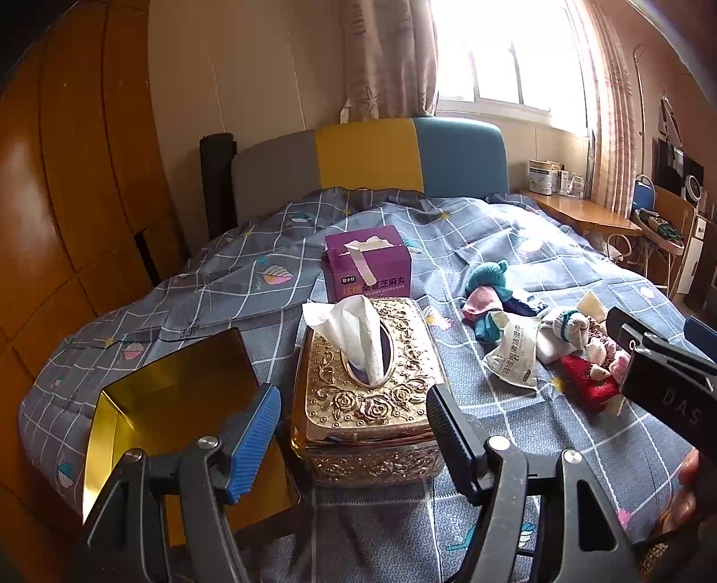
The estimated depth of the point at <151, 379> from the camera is 33.7 centimeters.
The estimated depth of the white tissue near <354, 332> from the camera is 20.4 centimeters.
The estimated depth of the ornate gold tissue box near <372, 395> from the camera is 18.8 centimeters.
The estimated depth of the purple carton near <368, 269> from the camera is 31.6 centimeters.
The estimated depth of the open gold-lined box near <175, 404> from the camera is 32.9 centimeters.
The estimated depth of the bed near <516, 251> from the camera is 55.3 centimeters.
